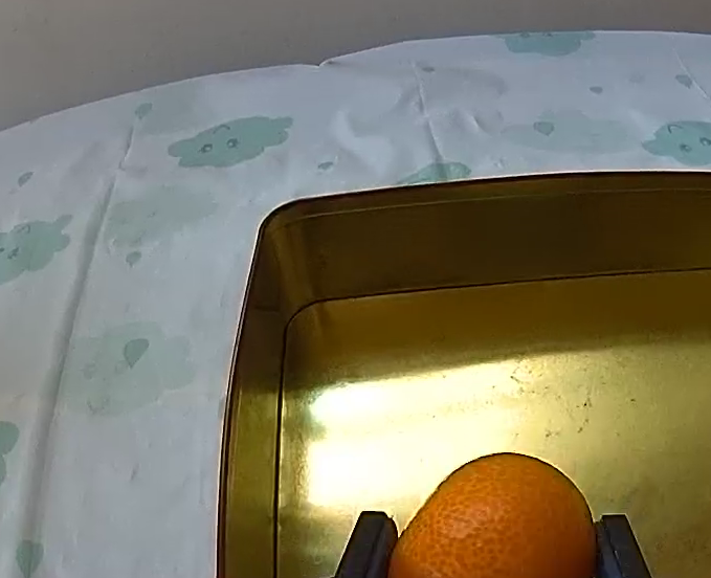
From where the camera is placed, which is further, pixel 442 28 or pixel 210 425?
pixel 442 28

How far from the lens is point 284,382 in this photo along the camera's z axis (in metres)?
0.220

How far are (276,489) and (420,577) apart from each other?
3.97 inches

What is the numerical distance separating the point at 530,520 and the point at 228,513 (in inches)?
2.87

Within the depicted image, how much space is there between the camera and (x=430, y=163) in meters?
0.298

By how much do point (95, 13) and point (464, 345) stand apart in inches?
17.41

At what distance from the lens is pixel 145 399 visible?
0.739ft

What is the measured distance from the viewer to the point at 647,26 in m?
0.494

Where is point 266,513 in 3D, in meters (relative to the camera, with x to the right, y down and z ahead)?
(-0.027, 0.063, 0.177)

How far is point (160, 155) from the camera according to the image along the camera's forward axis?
13.38 inches

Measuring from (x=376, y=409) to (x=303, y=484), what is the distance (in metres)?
0.035

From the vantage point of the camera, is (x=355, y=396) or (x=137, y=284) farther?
(x=137, y=284)

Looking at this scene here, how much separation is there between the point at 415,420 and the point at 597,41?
0.296 m

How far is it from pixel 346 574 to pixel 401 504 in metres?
0.091

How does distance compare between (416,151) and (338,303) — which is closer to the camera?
(338,303)

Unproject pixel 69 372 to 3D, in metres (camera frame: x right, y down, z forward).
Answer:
(-0.116, 0.030, 0.240)

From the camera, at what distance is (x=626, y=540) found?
0.316ft

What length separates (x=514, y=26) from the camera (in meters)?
0.501

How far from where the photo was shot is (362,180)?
0.970 feet

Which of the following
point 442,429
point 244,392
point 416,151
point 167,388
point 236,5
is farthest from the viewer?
point 236,5

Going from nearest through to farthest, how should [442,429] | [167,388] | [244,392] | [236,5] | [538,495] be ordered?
1. [538,495]
2. [244,392]
3. [442,429]
4. [167,388]
5. [236,5]

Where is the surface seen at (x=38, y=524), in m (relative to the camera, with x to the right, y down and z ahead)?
(-0.114, 0.075, 0.194)

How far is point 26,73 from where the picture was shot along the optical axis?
501mm
